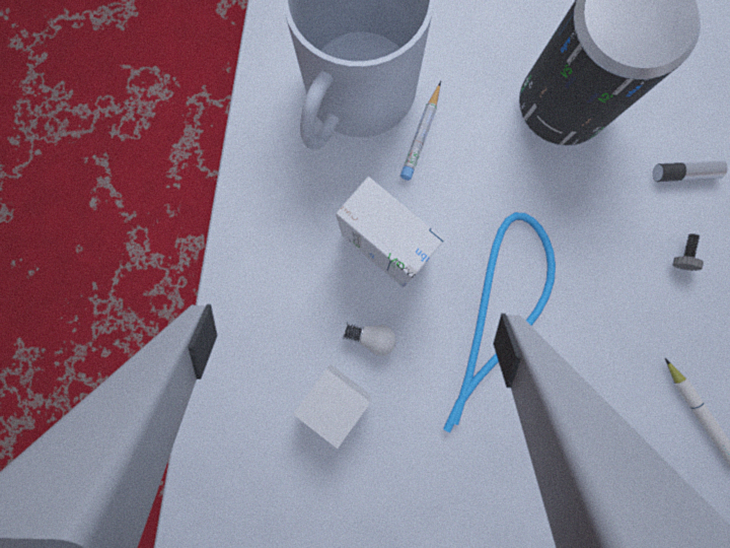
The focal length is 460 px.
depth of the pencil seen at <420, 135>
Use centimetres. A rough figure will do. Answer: Roughly 37 centimetres
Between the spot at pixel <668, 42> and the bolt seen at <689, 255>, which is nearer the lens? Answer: The spot at pixel <668, 42>
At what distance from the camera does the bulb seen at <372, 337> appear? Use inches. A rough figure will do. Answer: Roughly 13 inches
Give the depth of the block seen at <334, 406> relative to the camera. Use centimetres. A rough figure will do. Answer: Roughly 32 centimetres
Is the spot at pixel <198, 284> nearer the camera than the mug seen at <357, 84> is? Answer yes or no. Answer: No
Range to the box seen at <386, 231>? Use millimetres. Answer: Roughly 292 millimetres
